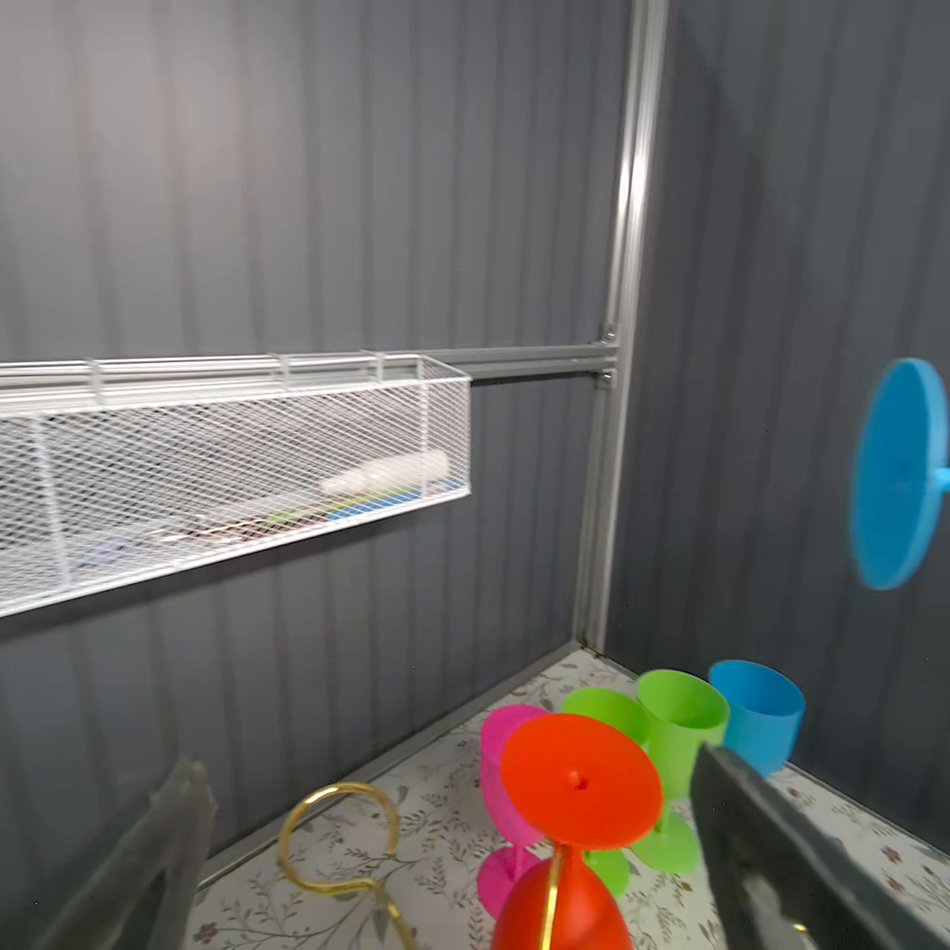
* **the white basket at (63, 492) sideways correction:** 8.6 inches left.
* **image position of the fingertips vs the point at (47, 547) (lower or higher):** Lower.
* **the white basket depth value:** 12.0 inches.
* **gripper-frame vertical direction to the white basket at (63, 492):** Down.
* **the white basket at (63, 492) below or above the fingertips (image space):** Above.
